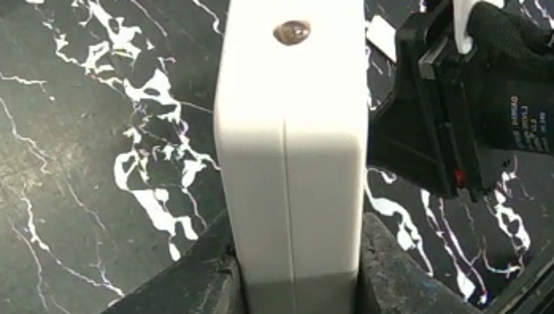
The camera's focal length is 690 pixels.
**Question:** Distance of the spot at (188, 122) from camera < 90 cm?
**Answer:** yes

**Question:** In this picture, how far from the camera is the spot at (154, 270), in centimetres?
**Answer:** approximately 36.9 cm

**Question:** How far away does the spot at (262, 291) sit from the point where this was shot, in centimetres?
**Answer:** approximately 11.1 cm

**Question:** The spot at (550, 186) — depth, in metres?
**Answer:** approximately 0.570 m

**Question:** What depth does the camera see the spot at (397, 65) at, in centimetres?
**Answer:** approximately 32.6 cm

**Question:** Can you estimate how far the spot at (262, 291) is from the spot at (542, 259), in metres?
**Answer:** approximately 0.484 m

